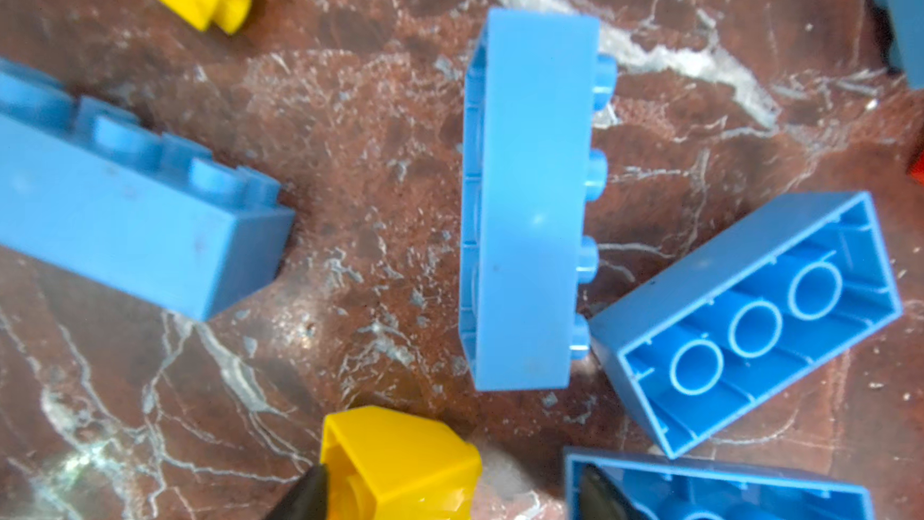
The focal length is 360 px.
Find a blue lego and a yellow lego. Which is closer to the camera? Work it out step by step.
Blue lego: pixel (105, 198), depth ≈ 5.9 cm
Yellow lego: pixel (404, 472), depth ≈ 8.3 cm
Comparison: 5.9 < 8.3
Closer to the camera: blue lego
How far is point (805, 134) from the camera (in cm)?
9.9
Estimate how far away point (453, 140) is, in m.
0.091
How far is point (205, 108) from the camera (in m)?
0.085
